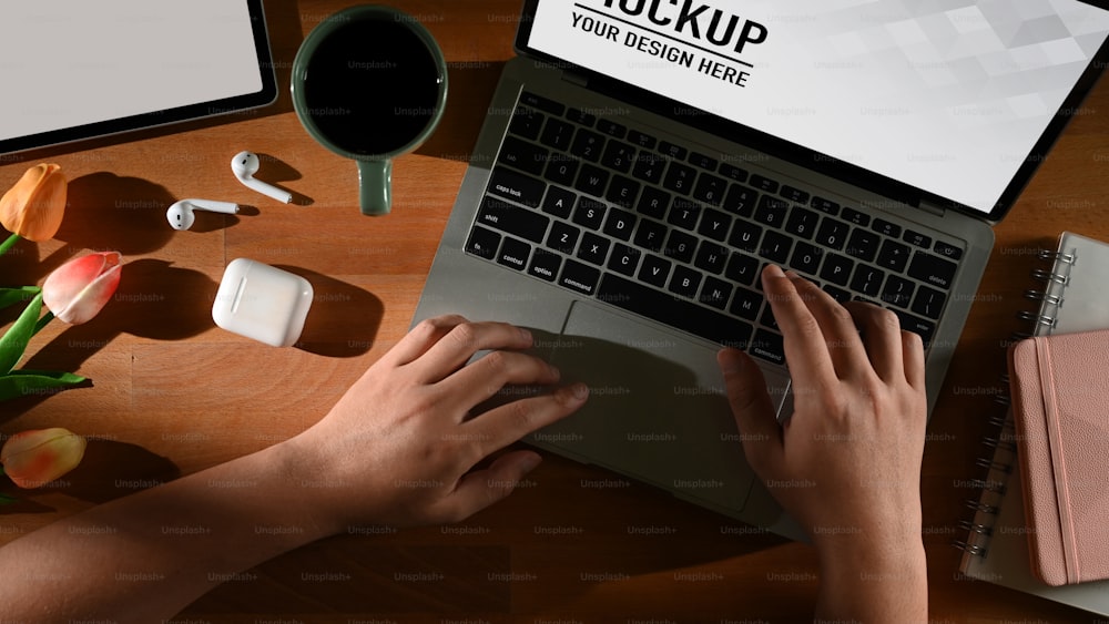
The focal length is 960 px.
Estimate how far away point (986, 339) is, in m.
0.587
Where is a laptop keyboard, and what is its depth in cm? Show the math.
Position in the image: (689, 232)
Edge pixels: (489, 185), (945, 292)
Span in the image = sqrt((945 - 489)^2 + (292 - 185)^2) = 468 px
True span: about 27.1 cm
Depth = focal length * true span / span in the image = 960 * 27.1 / 468 = 55.6 cm
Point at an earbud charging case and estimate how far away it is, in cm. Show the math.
Position in the image: (262, 303)
Edge pixels: (220, 288), (306, 317)
Span in the image = sqrt((306 - 220)^2 + (317 - 288)^2) = 91 px
True span: about 5.2 cm
Depth = focal length * true span / span in the image = 960 * 5.2 / 91 = 54.9 cm
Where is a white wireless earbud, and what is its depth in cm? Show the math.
Position in the image: (187, 207)
Edge pixels: (165, 217), (237, 204)
Span in the image = sqrt((237 - 165)^2 + (217 - 204)^2) = 73 px
True span: about 4.3 cm
Depth = focal length * true span / span in the image = 960 * 4.3 / 73 = 56.5 cm
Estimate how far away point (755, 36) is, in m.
0.521
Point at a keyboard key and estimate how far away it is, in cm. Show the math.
Position in the image: (674, 312)
Edge pixels: (601, 285), (749, 338)
Span in the image = sqrt((749 - 601)^2 + (338 - 285)^2) = 157 px
True span: about 9.1 cm
Depth = focal length * true span / span in the image = 960 * 9.1 / 157 = 55.6 cm
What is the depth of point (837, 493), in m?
0.552
